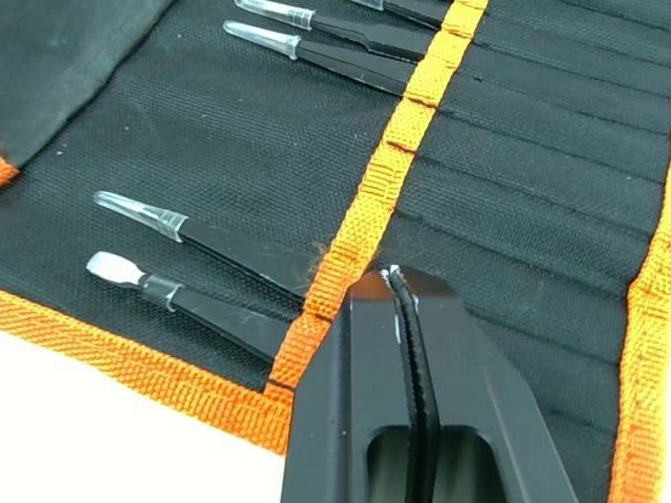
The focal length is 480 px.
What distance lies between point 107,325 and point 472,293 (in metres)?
0.08

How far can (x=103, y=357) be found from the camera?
0.10 m

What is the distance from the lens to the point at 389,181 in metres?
0.12

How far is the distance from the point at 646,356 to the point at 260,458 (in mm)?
81

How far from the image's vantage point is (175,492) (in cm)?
9.4

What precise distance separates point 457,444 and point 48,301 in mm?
96

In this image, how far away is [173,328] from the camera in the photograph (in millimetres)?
105

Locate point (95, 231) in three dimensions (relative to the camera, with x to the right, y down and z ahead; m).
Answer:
(-0.059, -0.005, 0.117)

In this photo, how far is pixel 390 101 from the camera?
132mm

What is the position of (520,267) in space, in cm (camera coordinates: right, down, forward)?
(4.2, 0.4, 10.7)

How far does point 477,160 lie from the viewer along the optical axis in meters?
0.12

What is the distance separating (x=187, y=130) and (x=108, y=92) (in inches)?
1.13

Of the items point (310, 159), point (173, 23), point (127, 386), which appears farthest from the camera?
point (173, 23)

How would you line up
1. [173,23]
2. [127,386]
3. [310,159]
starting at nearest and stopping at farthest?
[127,386] < [310,159] < [173,23]

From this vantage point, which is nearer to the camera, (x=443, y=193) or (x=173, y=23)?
(x=443, y=193)

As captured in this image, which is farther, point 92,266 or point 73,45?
point 73,45

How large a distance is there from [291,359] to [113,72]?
10.3cm

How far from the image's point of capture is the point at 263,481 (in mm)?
94

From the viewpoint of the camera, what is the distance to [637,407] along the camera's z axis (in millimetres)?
90

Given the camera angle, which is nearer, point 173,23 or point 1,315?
point 1,315

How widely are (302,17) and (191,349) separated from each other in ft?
0.34

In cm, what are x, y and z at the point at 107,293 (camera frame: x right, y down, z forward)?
(-5.2, 1.0, 11.0)

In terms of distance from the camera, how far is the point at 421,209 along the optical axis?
0.371ft
